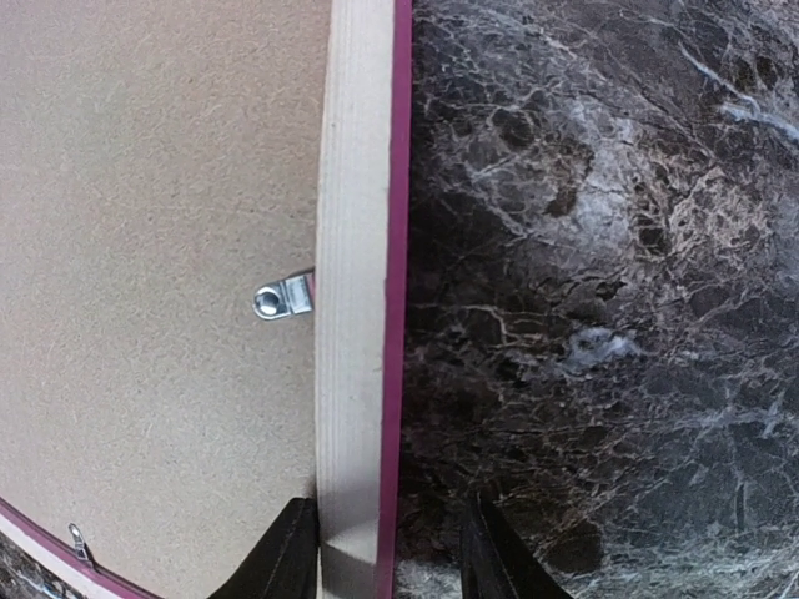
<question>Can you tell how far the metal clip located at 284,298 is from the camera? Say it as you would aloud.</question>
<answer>Ninety-five millimetres</answer>
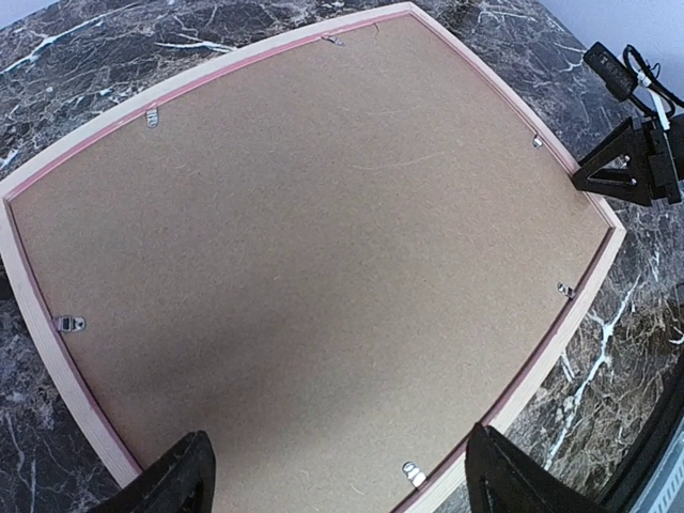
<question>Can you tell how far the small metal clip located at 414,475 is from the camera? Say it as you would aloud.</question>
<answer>One hundred eighty-two millimetres</answer>
